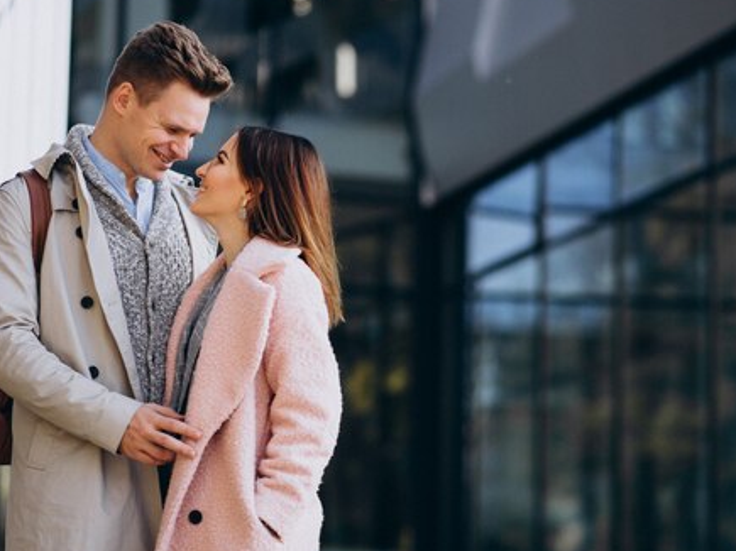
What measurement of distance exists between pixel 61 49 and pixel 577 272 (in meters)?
8.12

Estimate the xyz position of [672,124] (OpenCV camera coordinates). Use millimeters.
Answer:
(2169, -1079, 13456)

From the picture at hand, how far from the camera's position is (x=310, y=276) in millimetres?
3759

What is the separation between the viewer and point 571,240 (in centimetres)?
1503

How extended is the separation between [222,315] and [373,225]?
12.1m

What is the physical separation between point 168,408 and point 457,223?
12.5m

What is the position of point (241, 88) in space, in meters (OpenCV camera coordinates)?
(-0.98, -1.44, 14.61)

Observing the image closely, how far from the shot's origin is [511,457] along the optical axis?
1573 centimetres

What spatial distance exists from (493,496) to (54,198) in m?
12.2

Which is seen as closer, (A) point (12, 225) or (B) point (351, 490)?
(A) point (12, 225)

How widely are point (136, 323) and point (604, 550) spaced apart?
1110cm

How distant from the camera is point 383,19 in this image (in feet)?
50.2

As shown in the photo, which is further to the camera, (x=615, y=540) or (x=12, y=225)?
(x=615, y=540)

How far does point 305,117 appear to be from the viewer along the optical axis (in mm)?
15059

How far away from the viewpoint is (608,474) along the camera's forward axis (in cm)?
1465

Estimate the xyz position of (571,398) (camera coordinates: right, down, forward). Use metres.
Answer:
(1.63, 0.98, 15.16)

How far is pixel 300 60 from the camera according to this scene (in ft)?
49.2

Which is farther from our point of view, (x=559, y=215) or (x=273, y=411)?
(x=559, y=215)

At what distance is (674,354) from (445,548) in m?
3.03

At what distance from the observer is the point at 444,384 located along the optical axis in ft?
52.6

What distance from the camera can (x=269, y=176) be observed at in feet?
12.3
